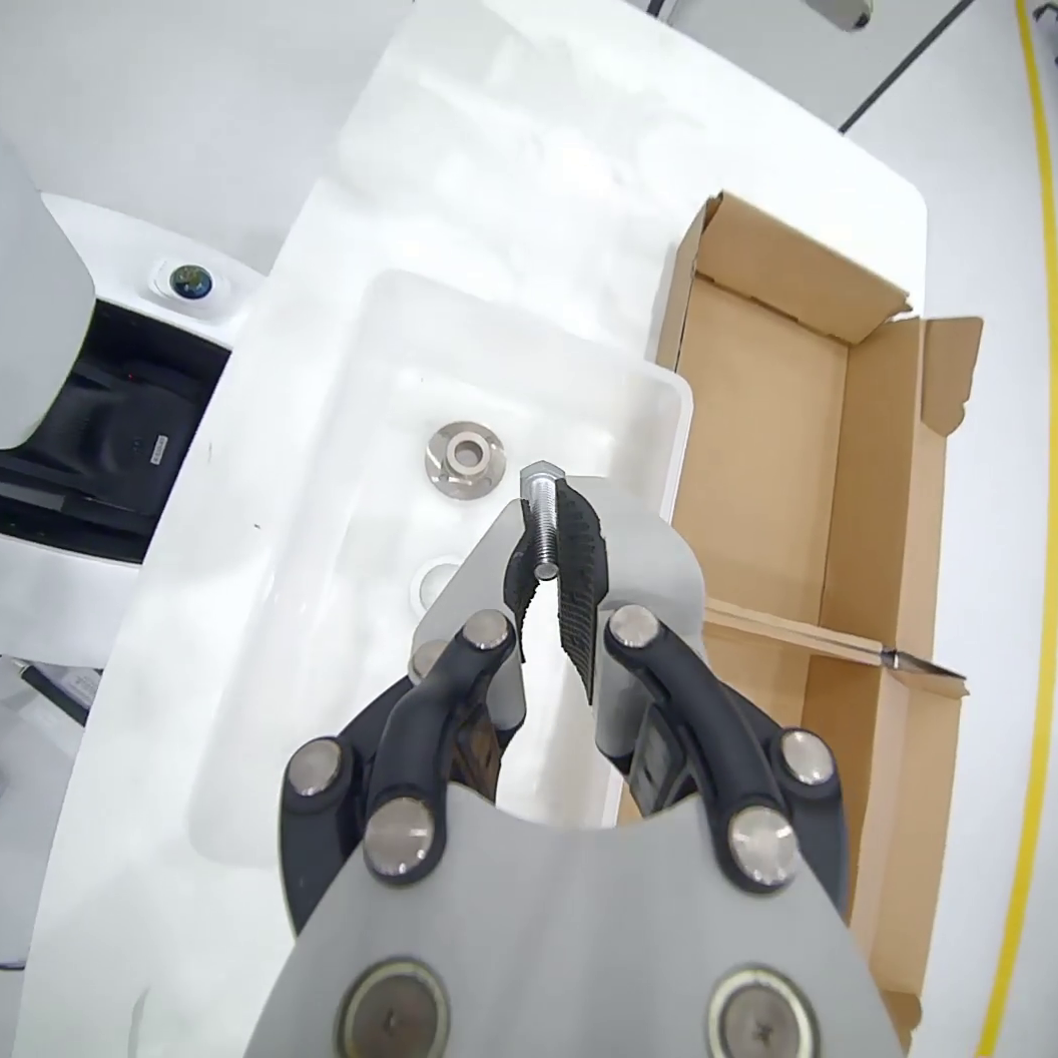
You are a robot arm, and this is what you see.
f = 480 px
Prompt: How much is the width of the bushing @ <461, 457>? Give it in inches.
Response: approx. 2.2 inches

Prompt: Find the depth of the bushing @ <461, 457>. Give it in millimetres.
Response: approx. 338 millimetres

